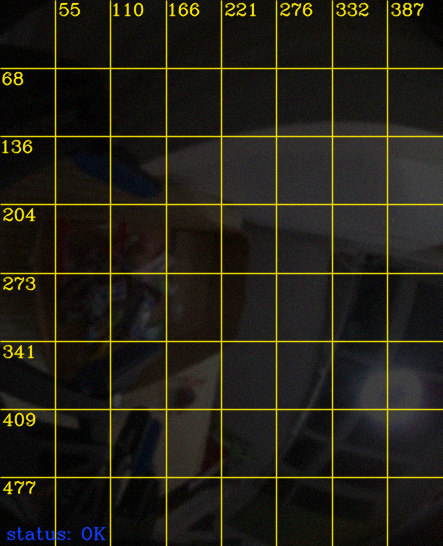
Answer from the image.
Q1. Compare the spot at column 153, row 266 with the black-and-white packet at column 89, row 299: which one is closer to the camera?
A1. The black-and-white packet at column 89, row 299.

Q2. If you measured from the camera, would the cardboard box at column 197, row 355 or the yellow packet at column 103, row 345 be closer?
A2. The yellow packet.

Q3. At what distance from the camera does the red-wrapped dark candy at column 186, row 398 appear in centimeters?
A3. 30.7 centimetres.

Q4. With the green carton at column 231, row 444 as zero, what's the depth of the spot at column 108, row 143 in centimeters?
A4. -78.3 centimetres.

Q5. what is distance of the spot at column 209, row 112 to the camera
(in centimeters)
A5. 10.1 centimetres.

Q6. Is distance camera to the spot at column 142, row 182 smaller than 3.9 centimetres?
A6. No.

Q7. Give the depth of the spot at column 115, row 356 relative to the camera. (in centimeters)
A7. 8.5 centimetres.

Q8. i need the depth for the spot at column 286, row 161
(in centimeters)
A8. 13.3 centimetres.

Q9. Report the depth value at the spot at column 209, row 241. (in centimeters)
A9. 30.5 centimetres.

